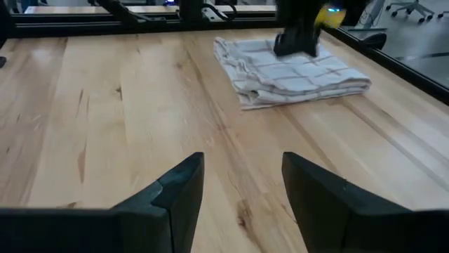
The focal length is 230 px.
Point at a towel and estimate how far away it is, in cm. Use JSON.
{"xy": [295, 70], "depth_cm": 42.1}
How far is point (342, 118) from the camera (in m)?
0.347
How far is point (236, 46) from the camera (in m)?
0.479
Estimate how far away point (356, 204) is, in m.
0.061
